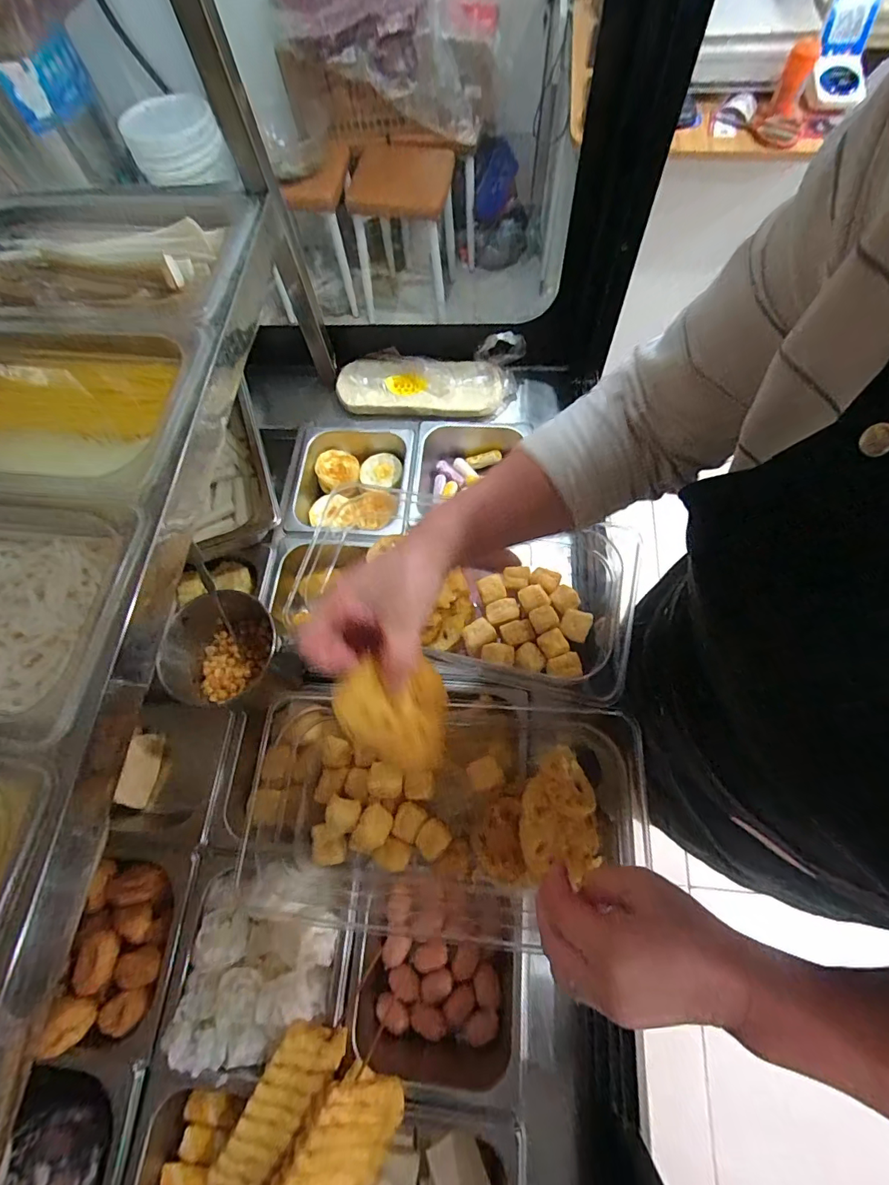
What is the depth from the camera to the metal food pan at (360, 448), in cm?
64.8
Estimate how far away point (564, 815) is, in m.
0.419
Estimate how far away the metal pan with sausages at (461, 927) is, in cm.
43.0
